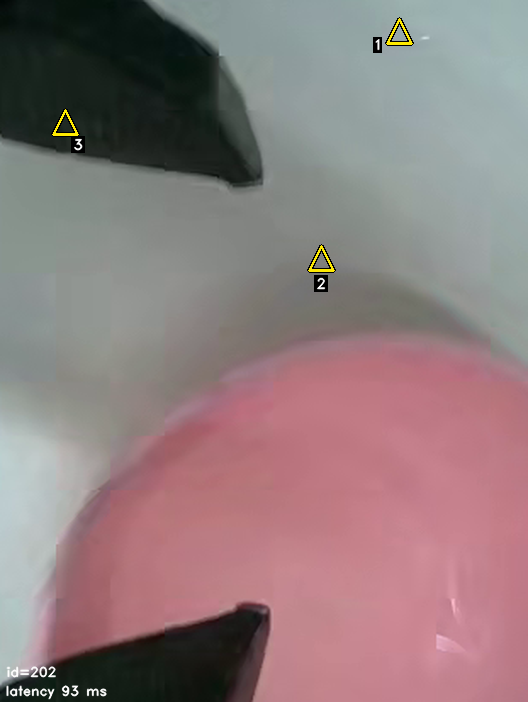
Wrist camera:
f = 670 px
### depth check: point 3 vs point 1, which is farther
point 1

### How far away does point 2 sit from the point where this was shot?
6.5 inches

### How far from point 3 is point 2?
3.7 inches

